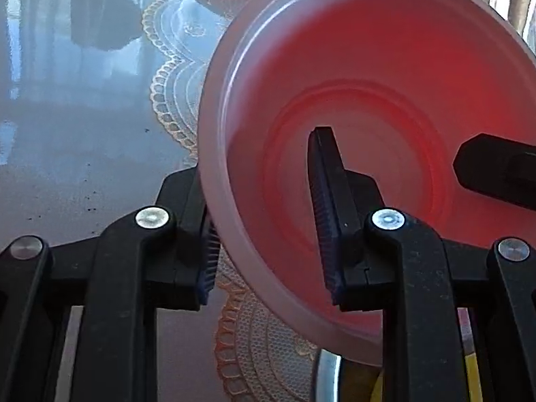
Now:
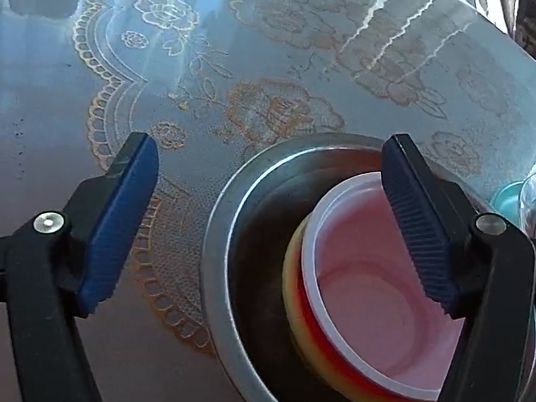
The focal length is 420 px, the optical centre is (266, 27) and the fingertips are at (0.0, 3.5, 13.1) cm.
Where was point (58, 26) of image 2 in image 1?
[130, 74]
